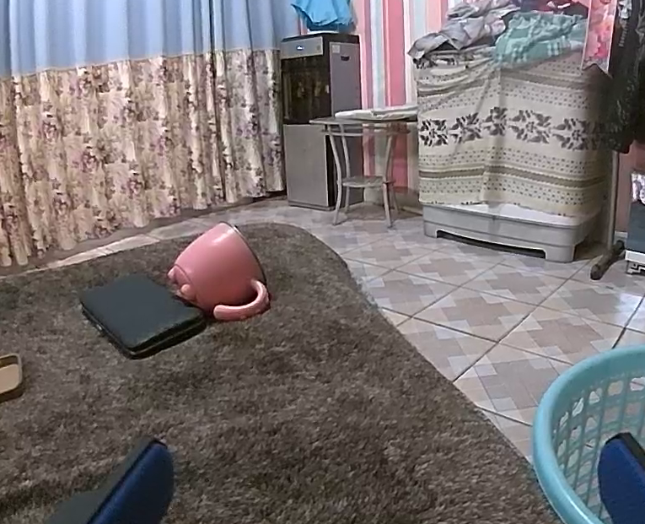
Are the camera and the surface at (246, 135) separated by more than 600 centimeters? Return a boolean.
false

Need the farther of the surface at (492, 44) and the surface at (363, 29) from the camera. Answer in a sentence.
It would be the surface at (363, 29).

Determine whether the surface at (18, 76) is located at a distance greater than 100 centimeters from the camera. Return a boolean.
true

